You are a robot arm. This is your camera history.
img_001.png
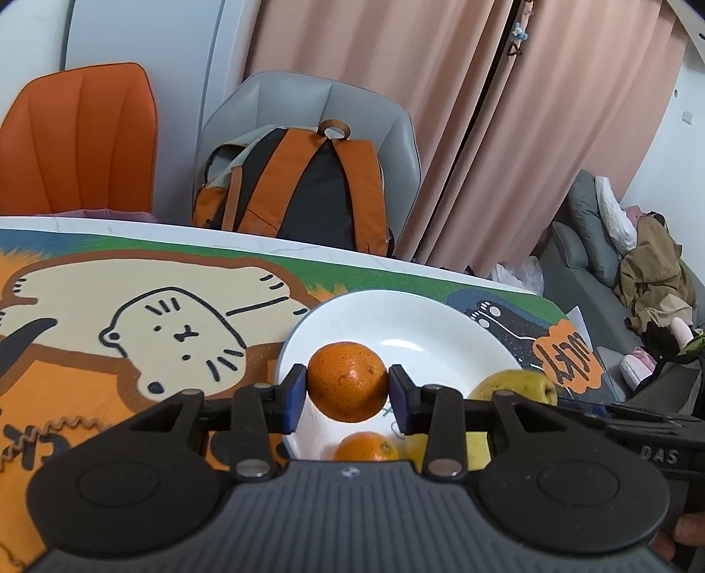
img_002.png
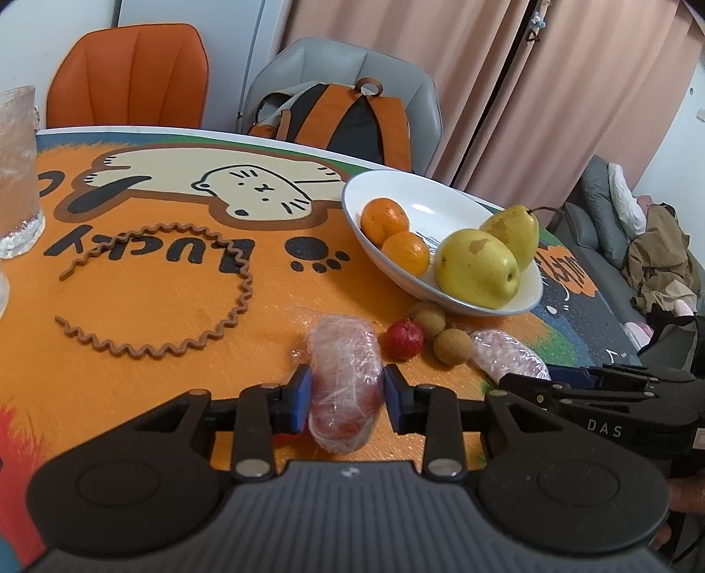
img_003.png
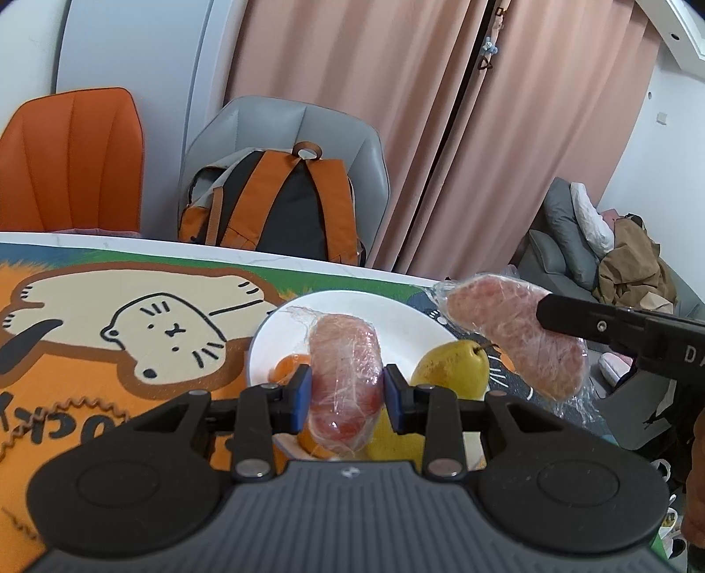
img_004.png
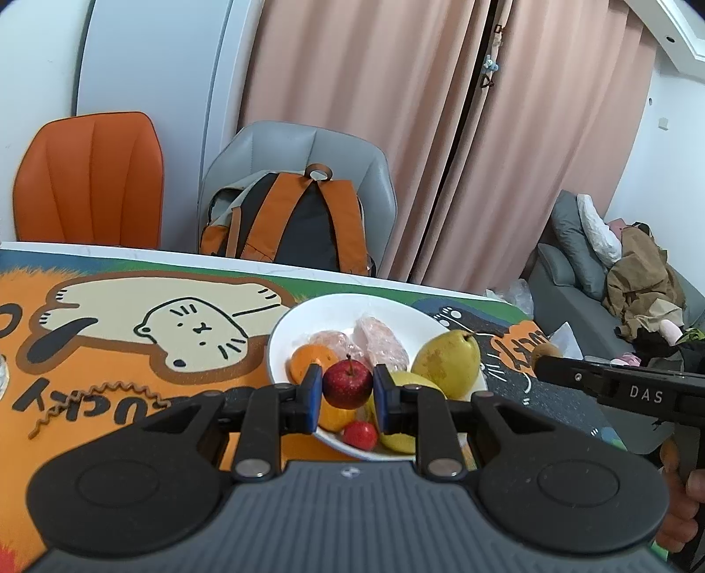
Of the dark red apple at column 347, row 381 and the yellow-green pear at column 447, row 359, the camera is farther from the yellow-green pear.
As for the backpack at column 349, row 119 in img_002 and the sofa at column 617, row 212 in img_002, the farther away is the sofa.
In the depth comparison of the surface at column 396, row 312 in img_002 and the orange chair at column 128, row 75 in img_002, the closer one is the surface at column 396, row 312 in img_002.
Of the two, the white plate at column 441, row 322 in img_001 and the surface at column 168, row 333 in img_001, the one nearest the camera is the surface at column 168, row 333 in img_001.
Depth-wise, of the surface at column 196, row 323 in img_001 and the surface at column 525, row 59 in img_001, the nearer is the surface at column 196, row 323 in img_001.
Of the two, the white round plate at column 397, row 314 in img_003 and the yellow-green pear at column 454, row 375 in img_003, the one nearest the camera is the yellow-green pear.
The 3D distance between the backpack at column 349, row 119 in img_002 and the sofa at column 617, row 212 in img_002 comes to 74.5 in.
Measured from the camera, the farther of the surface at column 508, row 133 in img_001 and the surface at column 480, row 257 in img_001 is the surface at column 480, row 257 in img_001.
